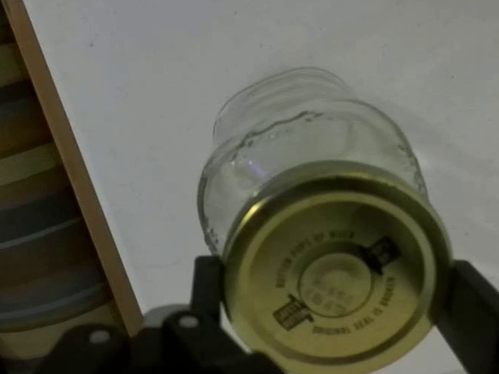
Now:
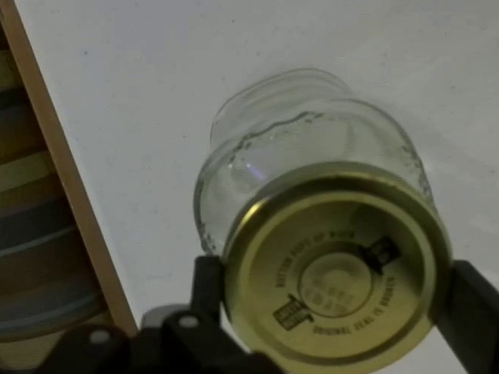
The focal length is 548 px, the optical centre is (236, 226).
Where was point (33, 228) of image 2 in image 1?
[39, 219]
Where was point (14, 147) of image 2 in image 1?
[21, 139]
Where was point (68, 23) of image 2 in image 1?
[74, 17]
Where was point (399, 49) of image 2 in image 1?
[399, 41]
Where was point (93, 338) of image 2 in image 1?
on the gripper
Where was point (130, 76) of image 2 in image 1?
[135, 69]
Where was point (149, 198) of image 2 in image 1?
[154, 189]
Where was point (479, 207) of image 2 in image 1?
[478, 196]
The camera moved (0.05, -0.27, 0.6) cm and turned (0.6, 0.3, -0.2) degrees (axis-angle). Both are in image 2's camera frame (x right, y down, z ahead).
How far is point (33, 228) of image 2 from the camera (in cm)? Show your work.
In image 1: (39, 219)
Lens distortion: small
With the camera's turn undone = (39, 219) rotated by (-0.6, -0.3, 0.2) degrees = (36, 224)
Shift in y = 224 - 228 = -4 px, too small to triangulate
Depth by eye: about 38.6 cm
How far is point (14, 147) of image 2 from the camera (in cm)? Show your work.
In image 1: (21, 139)
Lens distortion: small
With the camera's turn undone = (21, 139) rotated by (-0.6, -0.3, 0.2) degrees = (18, 144)
Shift in x = 18 - 14 = 4 px, too small to triangulate
Depth by eye: about 36.9 cm
